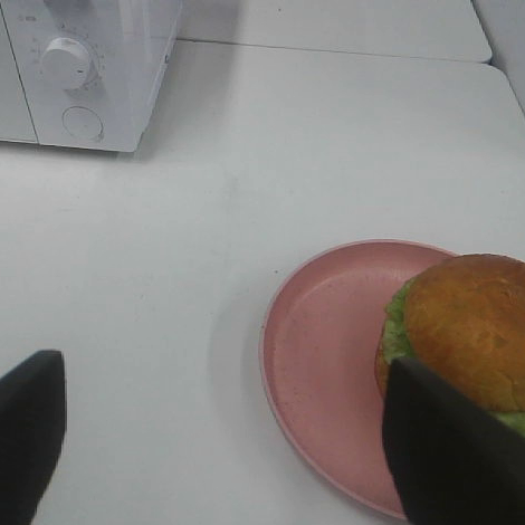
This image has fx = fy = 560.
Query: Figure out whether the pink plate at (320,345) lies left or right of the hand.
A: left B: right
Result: B
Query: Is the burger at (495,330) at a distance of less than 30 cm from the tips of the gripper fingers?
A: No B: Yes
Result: B
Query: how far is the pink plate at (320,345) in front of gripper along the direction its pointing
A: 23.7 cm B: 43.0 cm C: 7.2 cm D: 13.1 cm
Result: A
